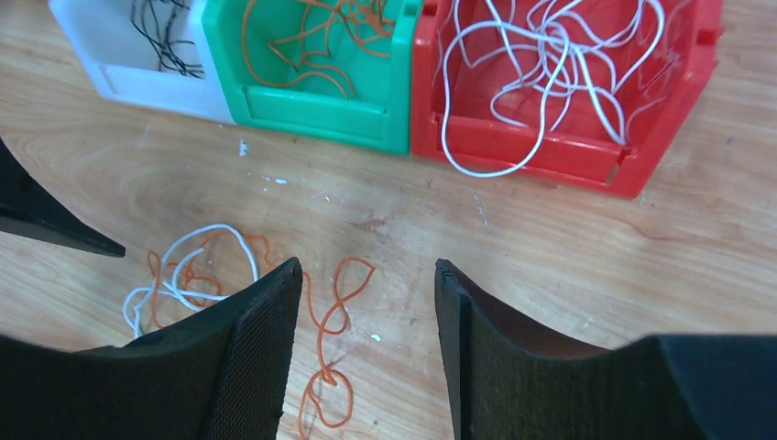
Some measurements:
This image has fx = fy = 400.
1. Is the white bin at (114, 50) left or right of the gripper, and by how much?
0.190 m left.
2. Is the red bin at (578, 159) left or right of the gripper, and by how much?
0.102 m right.
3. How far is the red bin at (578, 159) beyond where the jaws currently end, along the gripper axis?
About 0.067 m.
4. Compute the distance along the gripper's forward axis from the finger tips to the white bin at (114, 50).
About 0.192 m.
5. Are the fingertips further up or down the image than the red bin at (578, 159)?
Down.
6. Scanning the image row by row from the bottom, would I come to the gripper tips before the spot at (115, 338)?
No.
